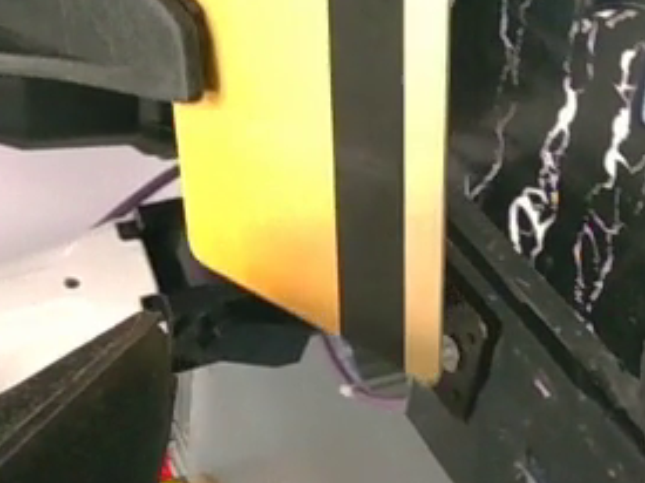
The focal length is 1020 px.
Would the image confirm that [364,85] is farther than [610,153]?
No

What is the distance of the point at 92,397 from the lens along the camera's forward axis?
0.115 metres

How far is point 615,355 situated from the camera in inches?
16.53

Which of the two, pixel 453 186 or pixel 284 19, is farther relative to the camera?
pixel 453 186

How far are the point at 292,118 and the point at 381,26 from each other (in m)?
0.022

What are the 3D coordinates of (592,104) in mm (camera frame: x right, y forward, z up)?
(111, 408, 56)

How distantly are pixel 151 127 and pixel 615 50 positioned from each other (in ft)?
0.928

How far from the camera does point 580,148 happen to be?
41.9 centimetres

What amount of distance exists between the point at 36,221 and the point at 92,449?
2.436 feet

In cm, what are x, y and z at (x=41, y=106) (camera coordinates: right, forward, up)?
(-14.8, 55.2, 7.2)

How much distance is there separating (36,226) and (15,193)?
35mm

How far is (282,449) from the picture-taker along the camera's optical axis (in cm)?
81.5

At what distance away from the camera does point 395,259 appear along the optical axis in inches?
5.37

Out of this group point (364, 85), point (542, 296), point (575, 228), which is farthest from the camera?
point (542, 296)

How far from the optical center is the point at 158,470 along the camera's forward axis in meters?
0.144

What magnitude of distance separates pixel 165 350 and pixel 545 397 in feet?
1.172

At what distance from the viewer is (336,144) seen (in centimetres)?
13.5

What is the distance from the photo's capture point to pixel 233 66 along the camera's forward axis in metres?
0.143

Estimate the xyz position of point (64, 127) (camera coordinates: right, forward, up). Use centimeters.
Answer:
(-13.8, 56.0, 6.2)

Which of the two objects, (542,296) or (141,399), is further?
(542,296)

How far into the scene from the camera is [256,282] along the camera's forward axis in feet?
0.526

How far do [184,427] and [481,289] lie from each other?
62.4cm

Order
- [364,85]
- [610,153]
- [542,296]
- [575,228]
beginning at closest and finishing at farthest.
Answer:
1. [364,85]
2. [610,153]
3. [575,228]
4. [542,296]
